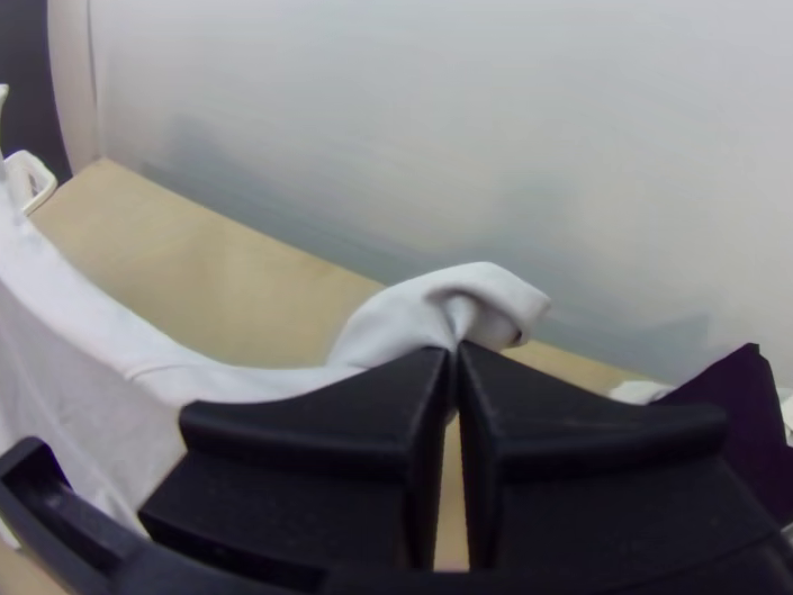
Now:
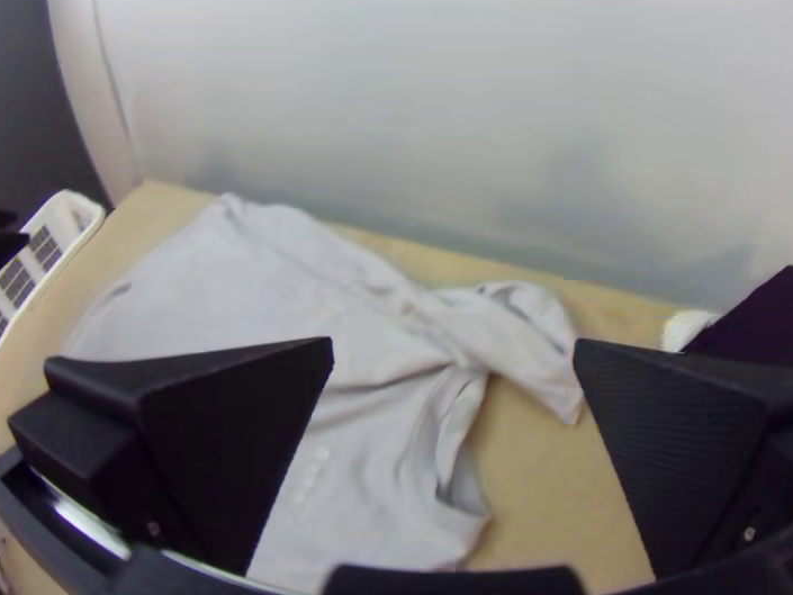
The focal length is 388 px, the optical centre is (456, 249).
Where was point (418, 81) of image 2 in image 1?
[387, 102]
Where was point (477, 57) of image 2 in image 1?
[452, 86]
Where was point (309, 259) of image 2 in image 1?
[245, 272]
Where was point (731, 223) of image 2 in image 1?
[692, 291]
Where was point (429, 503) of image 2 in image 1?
hidden
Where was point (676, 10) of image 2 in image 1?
[670, 66]
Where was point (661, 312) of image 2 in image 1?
[608, 378]
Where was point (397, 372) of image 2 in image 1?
hidden
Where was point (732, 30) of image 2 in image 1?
[725, 95]
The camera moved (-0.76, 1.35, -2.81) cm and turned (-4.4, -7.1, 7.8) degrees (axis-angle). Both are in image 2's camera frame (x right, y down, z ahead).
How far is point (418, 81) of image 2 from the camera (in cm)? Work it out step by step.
In image 1: (387, 102)
Lens distortion: too large to triangulate
Estimated depth ≈ 47.5 cm
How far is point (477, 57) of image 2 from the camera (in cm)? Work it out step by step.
In image 1: (452, 86)
Lens distortion: too large to triangulate
Estimated depth ≈ 43.2 cm
